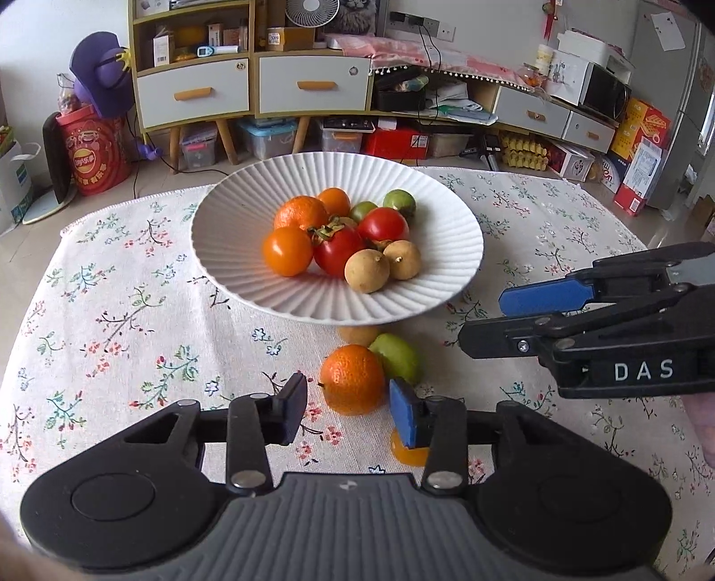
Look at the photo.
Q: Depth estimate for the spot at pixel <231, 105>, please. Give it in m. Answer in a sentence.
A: The distance from the camera to the spot at pixel <231, 105> is 0.857 meters.
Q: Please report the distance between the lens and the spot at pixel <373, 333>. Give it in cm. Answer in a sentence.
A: Relative to the camera, the spot at pixel <373, 333> sits at a depth of 18.7 centimeters.
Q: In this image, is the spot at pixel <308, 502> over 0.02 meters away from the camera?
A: Yes
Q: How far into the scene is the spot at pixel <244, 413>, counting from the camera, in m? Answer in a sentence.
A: From the viewpoint of this photo, the spot at pixel <244, 413> is 0.091 meters away.
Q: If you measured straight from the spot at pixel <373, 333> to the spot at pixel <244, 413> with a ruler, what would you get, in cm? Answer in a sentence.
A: A string stretched from the spot at pixel <373, 333> to the spot at pixel <244, 413> would measure 10.7 centimeters.
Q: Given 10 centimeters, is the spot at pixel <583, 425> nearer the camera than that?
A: No
